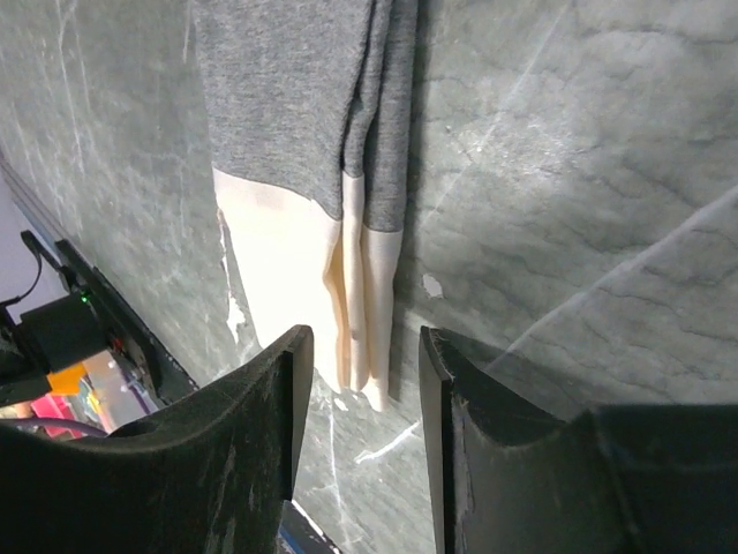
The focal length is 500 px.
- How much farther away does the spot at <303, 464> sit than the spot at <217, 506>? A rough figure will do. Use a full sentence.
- The depth of the spot at <303, 464> exceeds that of the spot at <217, 506> by 208 mm.
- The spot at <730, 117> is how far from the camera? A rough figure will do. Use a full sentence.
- The camera sees the spot at <730, 117> at a depth of 76 mm.
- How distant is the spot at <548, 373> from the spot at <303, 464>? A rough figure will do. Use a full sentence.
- The estimated distance from the spot at <548, 373> to the spot at <303, 464> is 193 mm.
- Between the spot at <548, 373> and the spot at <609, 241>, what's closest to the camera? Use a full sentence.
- Between the spot at <548, 373> and the spot at <609, 241>, the one that comes first in depth is the spot at <609, 241>.
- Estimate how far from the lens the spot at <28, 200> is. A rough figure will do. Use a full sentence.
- Seen from the camera, the spot at <28, 200> lies at a depth of 595 mm.
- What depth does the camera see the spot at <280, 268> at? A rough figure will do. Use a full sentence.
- From where the picture was taken, the spot at <280, 268> is about 180 mm away.
